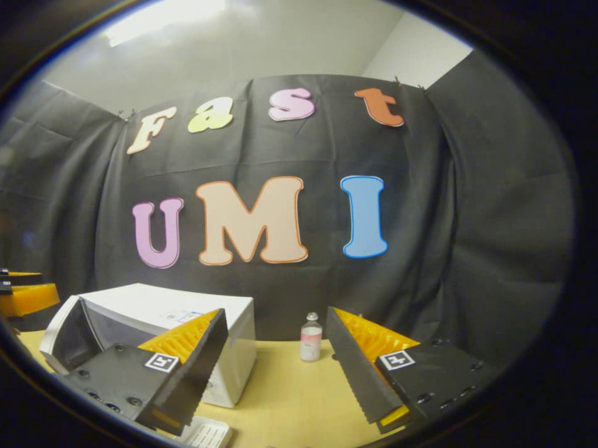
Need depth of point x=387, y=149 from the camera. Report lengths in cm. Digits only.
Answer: 66.4
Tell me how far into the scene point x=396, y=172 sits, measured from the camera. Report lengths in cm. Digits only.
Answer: 65.8
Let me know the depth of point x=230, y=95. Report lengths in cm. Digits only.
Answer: 72.3
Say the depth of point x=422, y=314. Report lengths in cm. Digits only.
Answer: 65.0
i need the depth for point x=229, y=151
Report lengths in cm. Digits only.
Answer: 66.8
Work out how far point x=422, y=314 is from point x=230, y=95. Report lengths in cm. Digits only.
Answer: 139.9
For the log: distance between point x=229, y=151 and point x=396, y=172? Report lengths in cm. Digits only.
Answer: 62.1
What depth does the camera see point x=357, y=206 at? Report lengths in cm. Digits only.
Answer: 64.0
